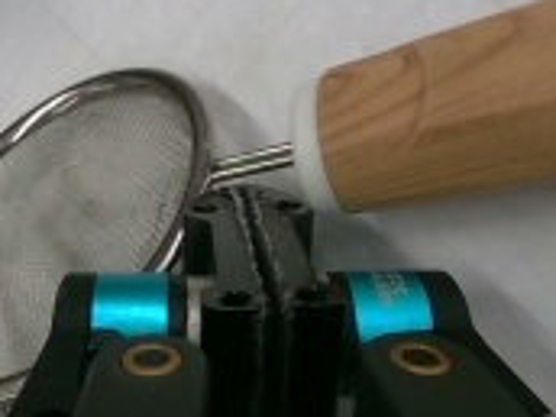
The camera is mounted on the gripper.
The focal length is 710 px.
> does pixel (350, 24) sit closer to the lens than pixel (46, 373) does
No
> Which has the larger depth value, pixel (163, 143) or pixel (509, 169)? Reply in plain English.
Of pixel (163, 143) and pixel (509, 169), the more distant from the viewpoint is pixel (163, 143).
> how far away is pixel (347, 376) from the camera in this shot
[cm] Reply in plain English.
Pixel (347, 376) appears at a camera distance of 7.6 cm.
> Checking: how far is pixel (46, 221) from my camera right now, in cm? Reply in plain English.
Looking through the camera, pixel (46, 221) is about 14.1 cm away.
> distance camera pixel (72, 357)
[cm] Reply in plain English.
The distance between the lens and pixel (72, 357) is 7.5 cm.
> In three-dimensional space, how far apart are pixel (163, 143) and pixel (509, 169), in cm? Reply in plain English.
The vector from pixel (163, 143) to pixel (509, 169) has a length of 6.1 cm.
